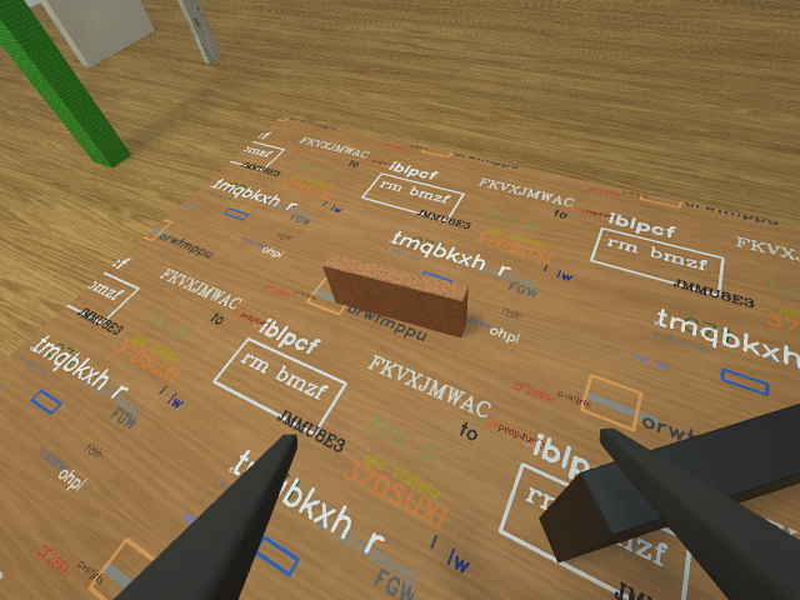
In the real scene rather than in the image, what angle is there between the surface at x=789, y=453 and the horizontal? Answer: 0 deg
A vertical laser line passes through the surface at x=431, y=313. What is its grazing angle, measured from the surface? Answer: 0 deg
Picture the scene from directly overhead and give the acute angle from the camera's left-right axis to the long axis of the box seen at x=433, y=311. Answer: 22 deg
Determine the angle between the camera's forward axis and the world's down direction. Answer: 37 deg
